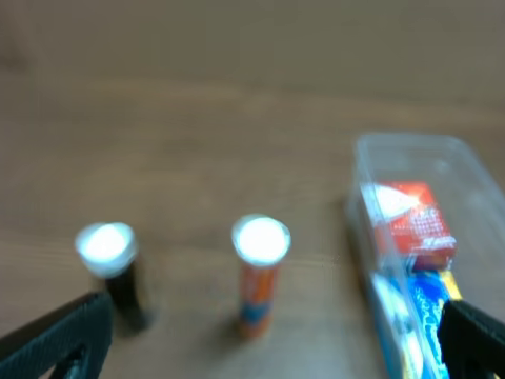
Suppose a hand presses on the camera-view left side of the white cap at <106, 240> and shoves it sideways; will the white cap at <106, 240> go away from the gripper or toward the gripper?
Toward the gripper.

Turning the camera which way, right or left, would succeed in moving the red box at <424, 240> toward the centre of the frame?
Right.

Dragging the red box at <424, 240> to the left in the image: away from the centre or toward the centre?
Toward the centre.

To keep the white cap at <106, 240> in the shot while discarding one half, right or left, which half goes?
Right.

